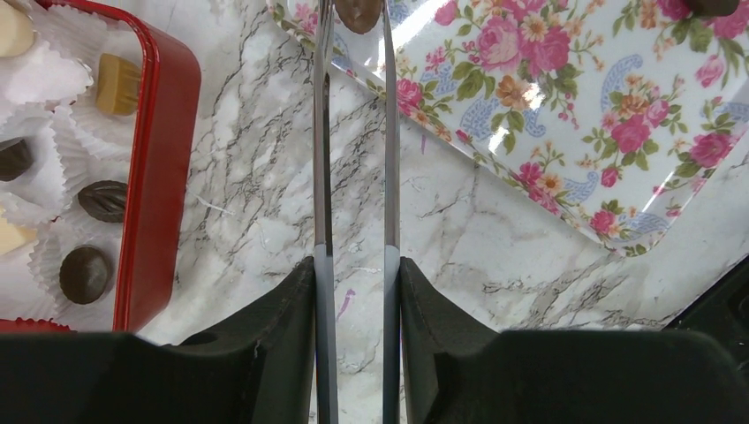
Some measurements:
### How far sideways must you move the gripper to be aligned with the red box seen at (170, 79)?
99 mm left.

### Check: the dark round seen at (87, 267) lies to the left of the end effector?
Yes.

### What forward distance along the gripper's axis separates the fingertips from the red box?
Approx. 98 mm.

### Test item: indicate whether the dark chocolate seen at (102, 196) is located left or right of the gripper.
Left.

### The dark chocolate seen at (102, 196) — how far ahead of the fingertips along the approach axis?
Approx. 71 mm.

